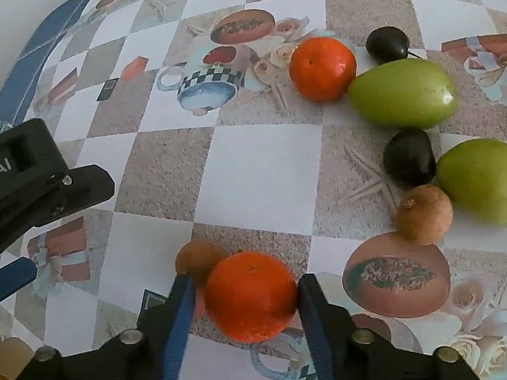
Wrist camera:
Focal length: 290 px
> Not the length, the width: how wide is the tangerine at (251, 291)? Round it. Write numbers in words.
Four centimetres.
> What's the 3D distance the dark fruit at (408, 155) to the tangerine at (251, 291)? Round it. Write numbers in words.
Nine centimetres.
